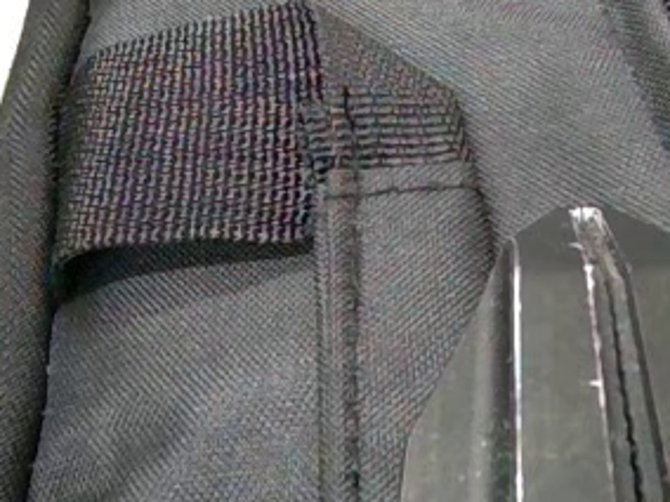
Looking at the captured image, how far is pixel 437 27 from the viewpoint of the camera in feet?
0.453

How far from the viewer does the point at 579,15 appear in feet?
0.437

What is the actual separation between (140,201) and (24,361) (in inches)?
0.91

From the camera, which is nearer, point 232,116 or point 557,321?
point 557,321

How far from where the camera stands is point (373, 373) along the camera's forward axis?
99 mm

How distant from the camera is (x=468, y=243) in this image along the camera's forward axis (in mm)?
111

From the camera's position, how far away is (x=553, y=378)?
65mm

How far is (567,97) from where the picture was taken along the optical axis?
0.122 metres

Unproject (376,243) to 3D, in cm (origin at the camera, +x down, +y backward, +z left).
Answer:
(-0.1, -11.2, -0.5)

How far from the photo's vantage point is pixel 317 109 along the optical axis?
126 millimetres

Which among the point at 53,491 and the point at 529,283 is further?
the point at 53,491

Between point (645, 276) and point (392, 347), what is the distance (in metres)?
0.035

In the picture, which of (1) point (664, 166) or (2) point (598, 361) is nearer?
(2) point (598, 361)

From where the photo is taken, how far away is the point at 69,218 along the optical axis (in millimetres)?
126

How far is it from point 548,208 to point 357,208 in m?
0.024

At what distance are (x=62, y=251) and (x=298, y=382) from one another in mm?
40

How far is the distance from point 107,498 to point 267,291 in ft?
0.091

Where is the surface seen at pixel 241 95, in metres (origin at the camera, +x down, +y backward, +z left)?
(-0.022, -0.132, 0.013)

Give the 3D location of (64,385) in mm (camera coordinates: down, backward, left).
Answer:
(15, -116, 31)

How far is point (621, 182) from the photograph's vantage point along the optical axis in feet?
0.359

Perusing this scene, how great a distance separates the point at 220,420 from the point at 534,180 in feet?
0.151
